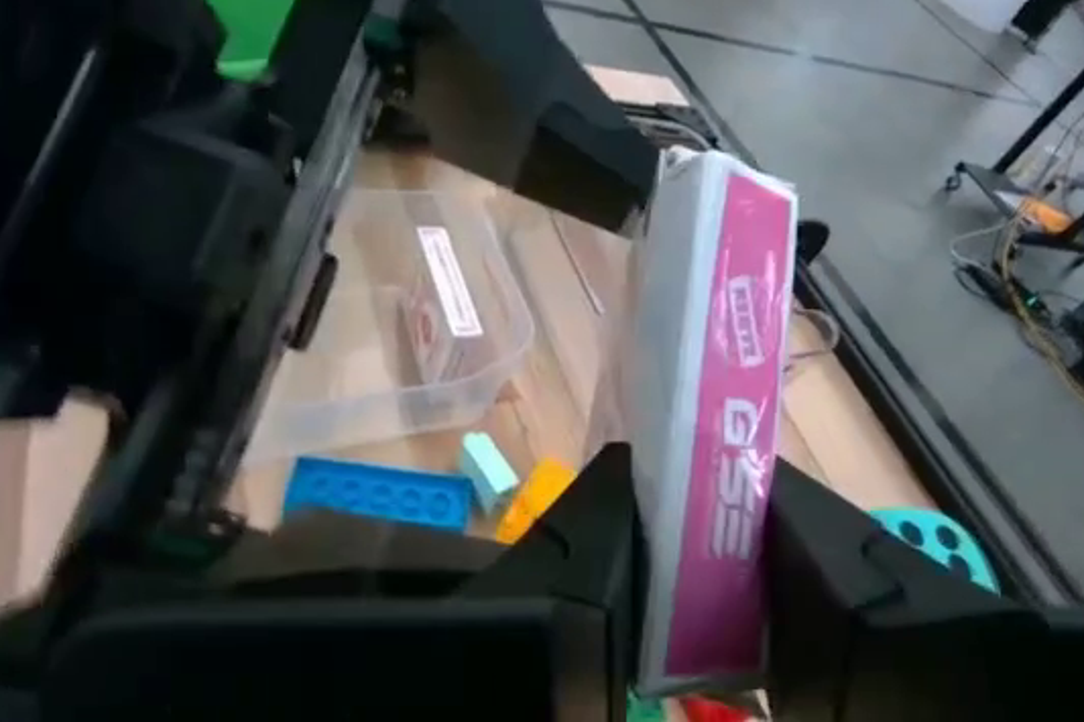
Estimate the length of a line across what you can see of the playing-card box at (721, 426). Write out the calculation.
Physical size ≈ 2.0 cm
Endpoints: (630, 420), (778, 431)
Size in pixels = sqrt((778 - 630)^2 + (431 - 420)^2) = 148 px
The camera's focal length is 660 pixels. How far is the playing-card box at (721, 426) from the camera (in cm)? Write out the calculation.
Depth = focal length * physical size / size in pixels = 660 * 2.0 / 148 = 8.9 cm
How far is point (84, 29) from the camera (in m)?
0.080
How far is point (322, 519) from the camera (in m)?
0.130
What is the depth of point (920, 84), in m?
4.387
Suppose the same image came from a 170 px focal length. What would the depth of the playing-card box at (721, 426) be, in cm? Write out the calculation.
Depth = focal length * physical size / size in pixels = 170 * 2.0 / 148 = 2.3 cm
